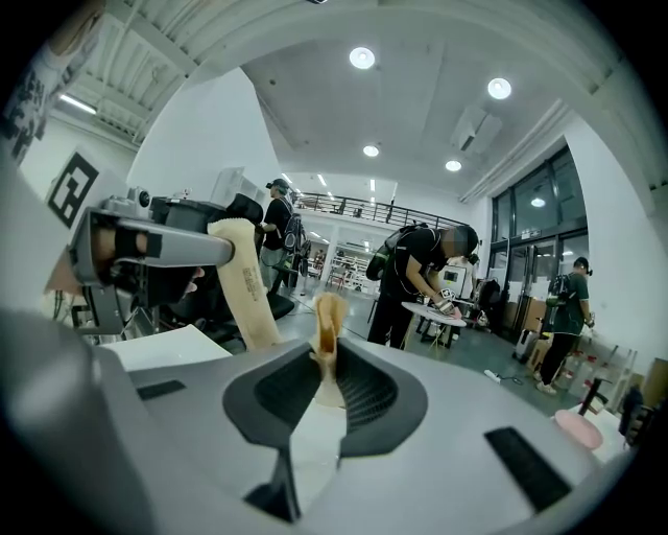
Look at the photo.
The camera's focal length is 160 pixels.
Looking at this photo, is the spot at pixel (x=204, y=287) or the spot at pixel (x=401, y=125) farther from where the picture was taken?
The spot at pixel (x=401, y=125)
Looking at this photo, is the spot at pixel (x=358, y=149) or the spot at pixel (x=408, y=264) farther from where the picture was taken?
The spot at pixel (x=358, y=149)
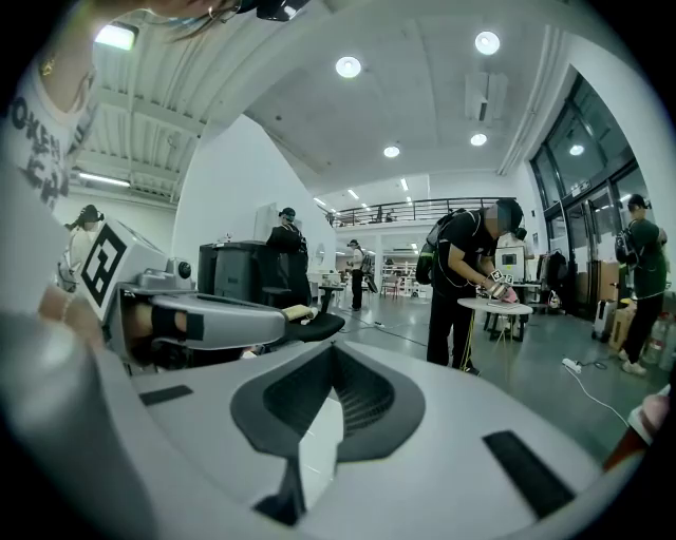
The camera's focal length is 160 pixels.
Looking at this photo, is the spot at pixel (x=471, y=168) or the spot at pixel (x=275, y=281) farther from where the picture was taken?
The spot at pixel (x=471, y=168)
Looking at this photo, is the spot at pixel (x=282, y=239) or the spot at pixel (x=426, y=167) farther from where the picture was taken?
The spot at pixel (x=426, y=167)
